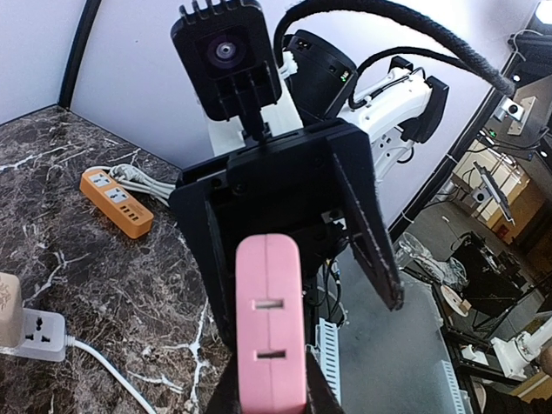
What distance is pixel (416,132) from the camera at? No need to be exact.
42 cm
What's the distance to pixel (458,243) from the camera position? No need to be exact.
395 cm
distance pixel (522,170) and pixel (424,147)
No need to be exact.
523 cm
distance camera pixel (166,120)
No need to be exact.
72 cm
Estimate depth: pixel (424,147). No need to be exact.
69 cm
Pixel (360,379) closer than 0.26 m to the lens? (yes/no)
no
